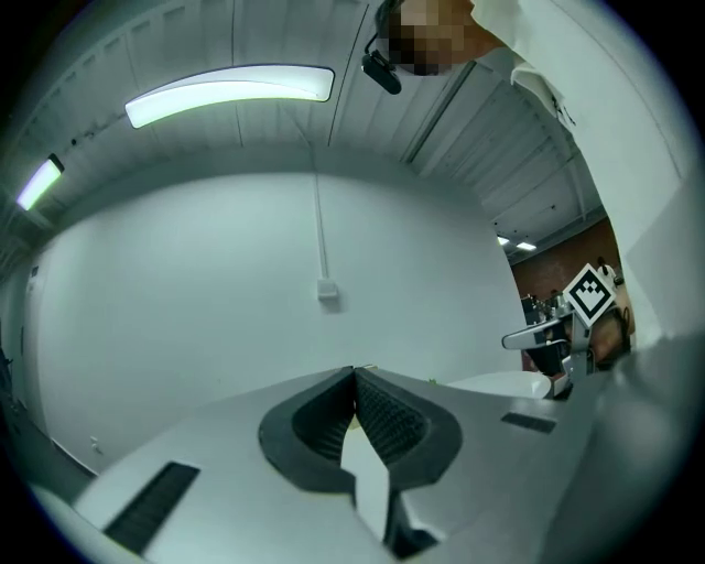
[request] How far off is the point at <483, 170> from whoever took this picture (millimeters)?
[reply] ~1511 mm
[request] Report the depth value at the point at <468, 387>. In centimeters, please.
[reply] ~63.9 cm
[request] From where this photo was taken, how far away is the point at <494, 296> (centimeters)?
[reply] ~118.4 cm
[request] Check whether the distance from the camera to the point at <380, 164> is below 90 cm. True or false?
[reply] false
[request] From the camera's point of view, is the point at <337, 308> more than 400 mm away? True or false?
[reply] true
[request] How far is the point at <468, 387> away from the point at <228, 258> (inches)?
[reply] ~53.6 in
